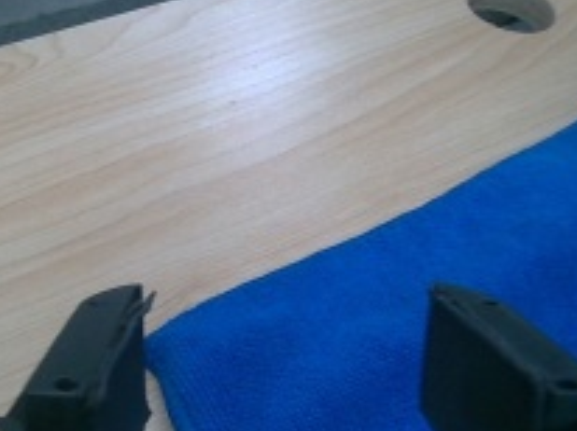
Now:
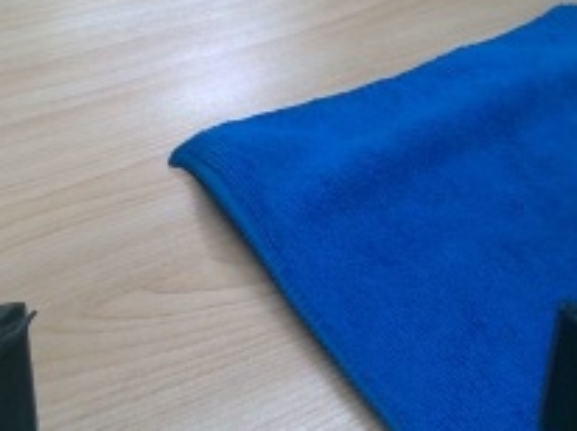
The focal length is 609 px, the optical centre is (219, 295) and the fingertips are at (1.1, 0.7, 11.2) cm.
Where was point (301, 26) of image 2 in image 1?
[312, 132]
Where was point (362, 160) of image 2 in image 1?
[372, 363]
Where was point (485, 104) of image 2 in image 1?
[537, 257]
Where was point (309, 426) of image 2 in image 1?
out of view
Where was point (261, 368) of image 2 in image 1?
out of view
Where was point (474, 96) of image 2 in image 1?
[523, 245]
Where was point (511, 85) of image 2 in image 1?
[572, 224]
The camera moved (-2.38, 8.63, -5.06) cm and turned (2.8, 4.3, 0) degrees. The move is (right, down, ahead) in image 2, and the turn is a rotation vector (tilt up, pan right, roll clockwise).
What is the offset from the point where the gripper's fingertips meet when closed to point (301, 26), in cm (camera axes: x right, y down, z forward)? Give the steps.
In image 1: (312, 132)
Lens distortion: small
Without the rotation = (312, 132) rotated by (-2.8, -4.3, 0) degrees = (265, 165)
Disparity in y = 165 - 26 = 139 px
Pixels from centre = 165 - 295 = -130 px
Depth = (focal length * move down - pixels from centre * move ahead) / disparity = (609 * 8.63 - (-130) * (-5.06)) / 139 = (5255.67 - 657.8) / 139 = 4597.87 / 139 = 33.1 cm
Right of the camera = (x - centre x) * depth / focal length = (301 - 219) * 33.1 / 609 = 4.5 cm
Down from the camera = (y - centre y) * depth / focal length = (26 - 295) * 33.1 / 609 = -14.6 cm
Offset = (right, down, depth) - fingertips = (4.5, -14.6, 33.1) - (1.1, 0.7, 11.2) = (3.4, -15.3, 21.9) cm
Between the fingers? no
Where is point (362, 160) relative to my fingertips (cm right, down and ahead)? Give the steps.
In image 1: (372, 363)
Lens distortion: small
Without the rotation = (372, 363) rotated by (-2.8, -4.3, 0) degrees = (325, 392)
Disparity in y = 392 - 160 = 232 px
Pixels from centre = 392 - 295 = 97 px
Depth = (focal length * move down - pixels from centre * move ahead) / disparity = (609 * 8.63 - 97 * (-5.06)) / 232 = (5255.67 - (-490.82)) / 232 = 5746.49 / 232 = 24.8 cm
Right of the camera = (x - centre x) * depth / focal length = (362 - 219) * 24.8 / 609 = 5.8 cm
Down from the camera = (y - centre y) * depth / focal length = (160 - 295) * 24.8 / 609 = -5.5 cm
Offset = (right, down, depth) - fingertips = (5.8, -5.5, 24.8) - (1.1, 0.7, 11.2) = (4.7, -6.2, 13.6) cm
Between the fingers? no
